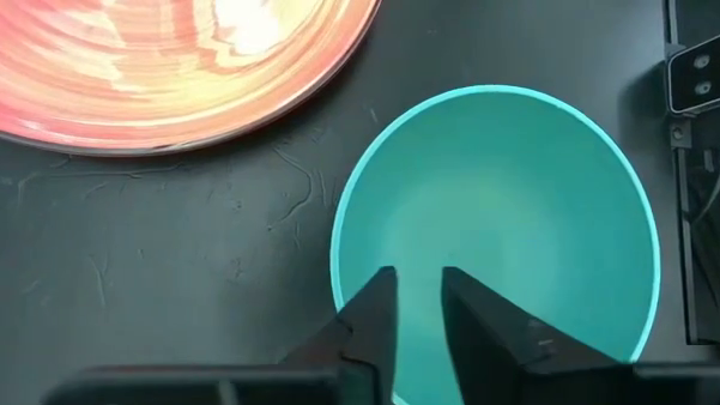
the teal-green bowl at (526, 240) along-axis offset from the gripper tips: 11.3 centimetres
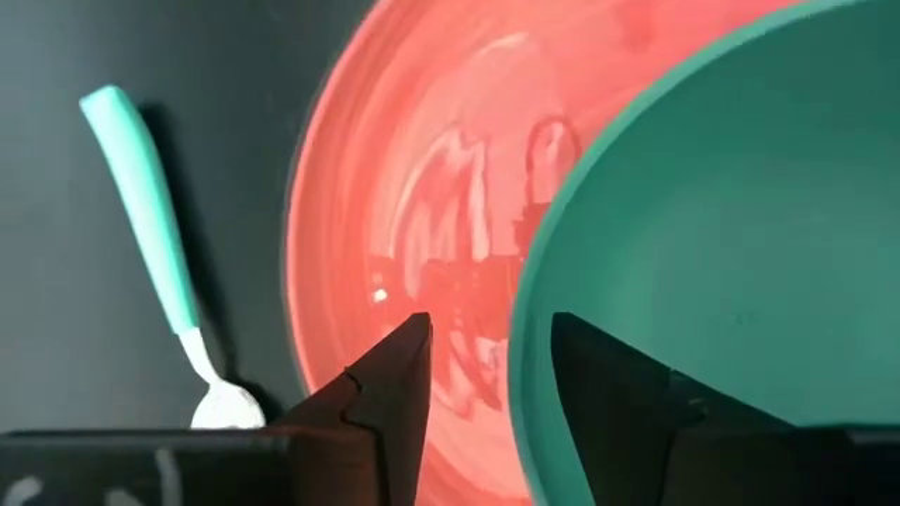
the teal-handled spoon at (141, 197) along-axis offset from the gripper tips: 8.3 centimetres
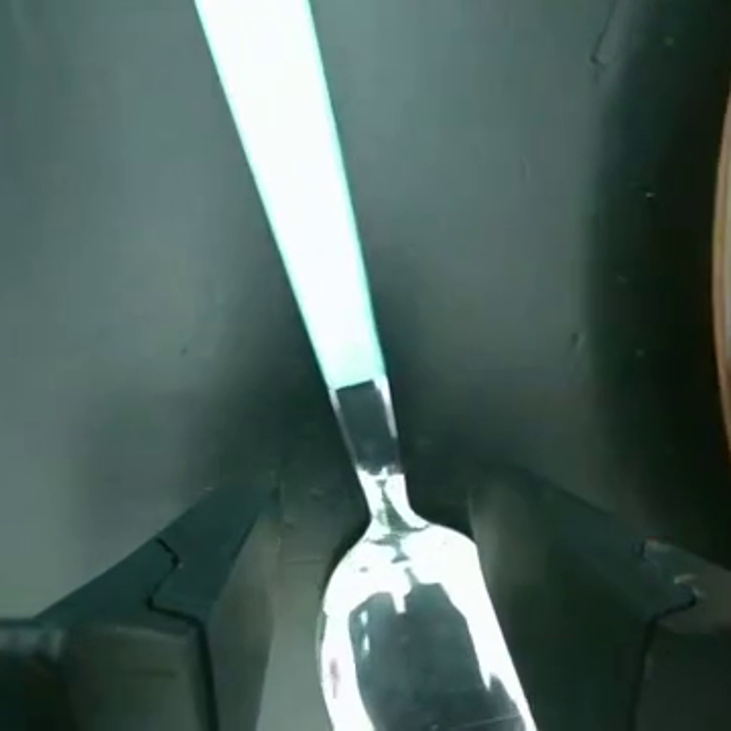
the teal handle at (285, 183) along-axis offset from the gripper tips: 1.1 centimetres
